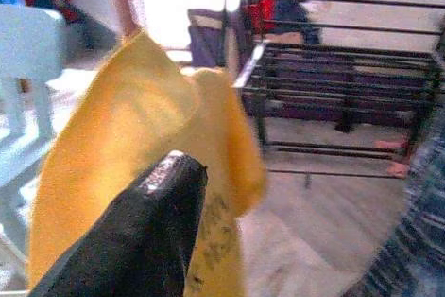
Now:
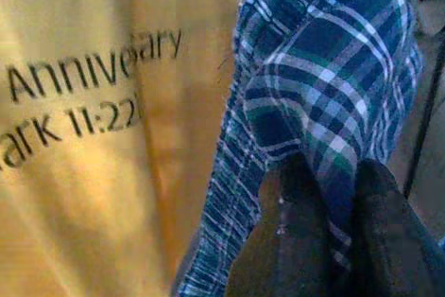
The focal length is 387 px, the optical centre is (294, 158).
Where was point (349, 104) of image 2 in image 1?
moved
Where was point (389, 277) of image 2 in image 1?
on the gripper
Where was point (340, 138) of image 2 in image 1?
moved
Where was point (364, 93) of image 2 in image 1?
moved
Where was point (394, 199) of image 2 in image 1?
on the gripper
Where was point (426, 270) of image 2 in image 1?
on the gripper
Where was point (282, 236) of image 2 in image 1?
moved
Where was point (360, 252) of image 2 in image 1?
on the gripper
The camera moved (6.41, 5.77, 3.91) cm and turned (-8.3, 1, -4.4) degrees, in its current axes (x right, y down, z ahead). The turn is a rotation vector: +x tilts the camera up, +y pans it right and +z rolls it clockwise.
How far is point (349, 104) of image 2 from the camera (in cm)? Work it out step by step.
Same point in image 1: it moved, so can't triangulate
Estimated depth ≈ 7.9 cm
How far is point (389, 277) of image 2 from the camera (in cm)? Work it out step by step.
Same point in image 1: it moves with the camera, so can't triangulate
Estimated depth ≈ 6.0 cm
